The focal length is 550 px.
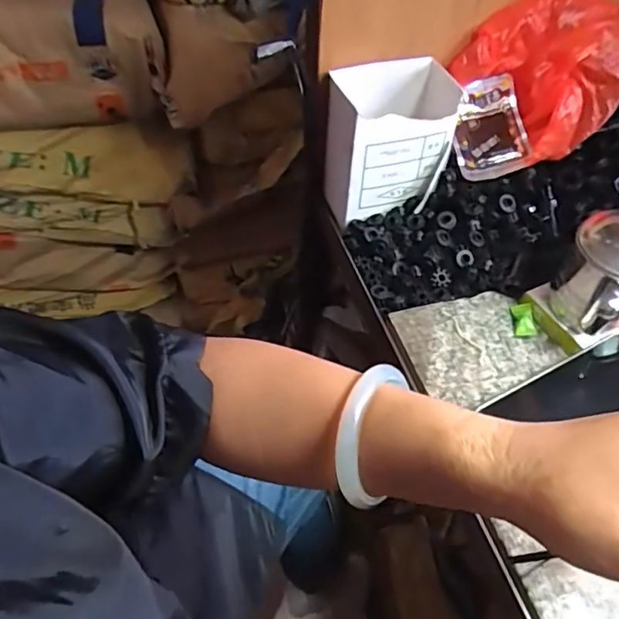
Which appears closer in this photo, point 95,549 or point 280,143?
point 95,549

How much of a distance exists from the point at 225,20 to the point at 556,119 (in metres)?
0.659

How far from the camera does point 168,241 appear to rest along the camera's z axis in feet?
3.876

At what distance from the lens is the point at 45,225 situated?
1.139 metres

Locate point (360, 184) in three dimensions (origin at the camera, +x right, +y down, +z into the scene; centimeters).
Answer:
(5.4, -13.4, 58.8)

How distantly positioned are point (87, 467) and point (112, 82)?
83.1 centimetres

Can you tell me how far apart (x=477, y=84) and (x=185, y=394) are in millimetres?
486

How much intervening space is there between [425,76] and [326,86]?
0.116 metres

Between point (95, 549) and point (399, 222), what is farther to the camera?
point (399, 222)

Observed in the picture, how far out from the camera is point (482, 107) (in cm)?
60.9

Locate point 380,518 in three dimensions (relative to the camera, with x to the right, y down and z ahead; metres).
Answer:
(0.142, 0.415, 1.092)

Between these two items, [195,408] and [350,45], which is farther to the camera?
[350,45]

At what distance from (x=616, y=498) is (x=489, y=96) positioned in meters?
0.527

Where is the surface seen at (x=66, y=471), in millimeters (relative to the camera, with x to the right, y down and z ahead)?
(-111, 74, 251)

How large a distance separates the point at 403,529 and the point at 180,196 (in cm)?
77.3

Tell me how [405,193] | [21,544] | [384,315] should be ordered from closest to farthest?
[21,544]
[384,315]
[405,193]

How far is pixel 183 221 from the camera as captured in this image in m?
1.104

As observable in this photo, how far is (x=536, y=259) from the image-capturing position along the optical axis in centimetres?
56.2

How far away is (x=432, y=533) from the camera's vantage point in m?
1.008

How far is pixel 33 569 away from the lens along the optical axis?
22.5 centimetres

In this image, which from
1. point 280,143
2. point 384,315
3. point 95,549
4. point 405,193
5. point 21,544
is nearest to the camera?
point 21,544

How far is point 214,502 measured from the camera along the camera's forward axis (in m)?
0.500

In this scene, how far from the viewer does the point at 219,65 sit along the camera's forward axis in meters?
0.991
